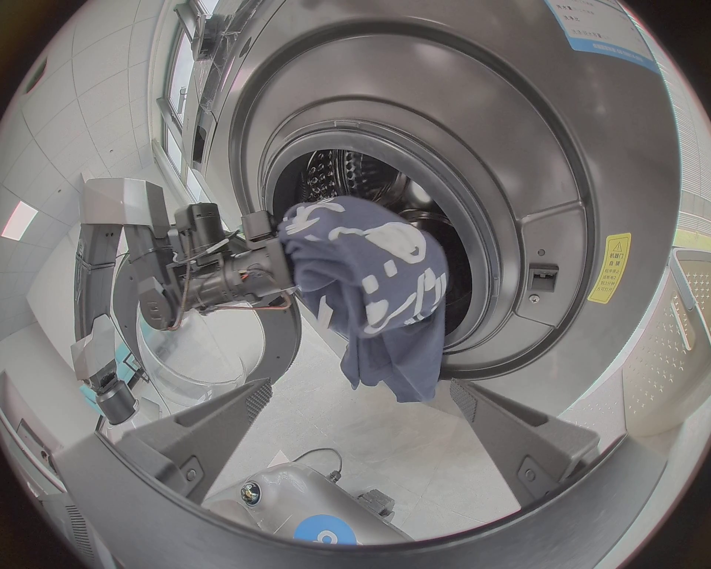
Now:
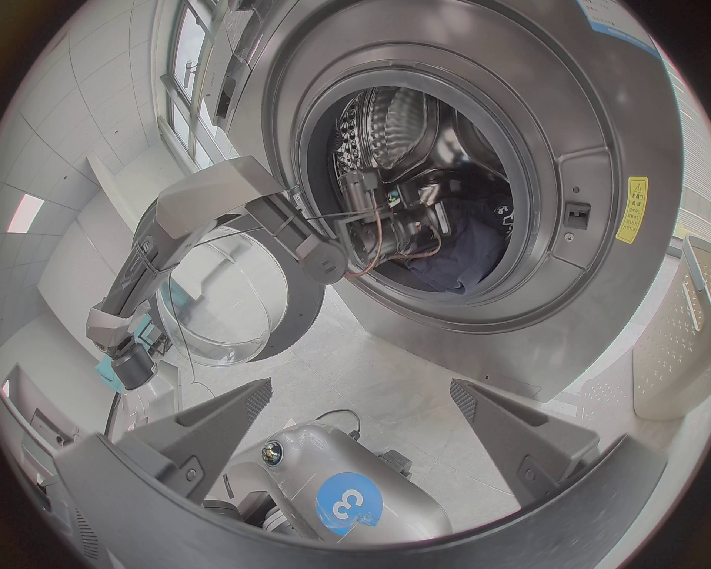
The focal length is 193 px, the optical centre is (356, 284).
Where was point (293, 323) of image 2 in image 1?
[270, 365]
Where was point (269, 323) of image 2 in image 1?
[243, 367]
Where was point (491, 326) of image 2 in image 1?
[464, 372]
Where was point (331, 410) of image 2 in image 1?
[313, 449]
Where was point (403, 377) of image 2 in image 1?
[385, 415]
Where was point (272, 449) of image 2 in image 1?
[251, 490]
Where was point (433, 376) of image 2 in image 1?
[417, 414]
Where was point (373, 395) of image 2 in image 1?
[356, 433]
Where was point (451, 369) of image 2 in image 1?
[433, 407]
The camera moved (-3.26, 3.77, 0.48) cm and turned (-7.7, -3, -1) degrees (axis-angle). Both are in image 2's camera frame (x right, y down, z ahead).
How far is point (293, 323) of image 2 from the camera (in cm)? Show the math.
In image 1: (270, 365)
Lens distortion: too large to triangulate
Depth by eye ≈ 43.4 cm
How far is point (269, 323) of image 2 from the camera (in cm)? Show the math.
In image 1: (243, 367)
Lens distortion: too large to triangulate
Depth by eye ≈ 32.3 cm
